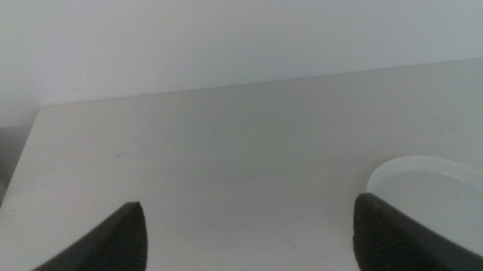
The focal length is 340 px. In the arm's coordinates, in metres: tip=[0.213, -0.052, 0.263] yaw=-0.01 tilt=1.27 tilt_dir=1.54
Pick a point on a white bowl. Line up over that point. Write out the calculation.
White bowl: pixel (430, 187)
Going straight down, the gripper lands: below the image
Error right in the image ≈ 0.269 m
Error up in the image ≈ 0.253 m
Image right, in the arm's axes = (cos(yaw), sin(yaw)) = (cos(-0.01), sin(-0.01)) = (1.000, -0.010)
Image up, in the arm's axes = (-sin(yaw), cos(yaw)) = (0.010, 1.000)
Move = error right × image right + error up × image up = 0.269 × (1.000, -0.010) + 0.253 × (0.010, 1.000) = (0.272, 0.250) m
New position = tip + move = (0.213, -0.052) + (0.272, 0.250) = (0.485, 0.198) m
Length of the move = √(0.272² + 0.250²) = 0.369 m
Already lined up (within 0.02 m)? 0.369 ≥ 0.02, so no
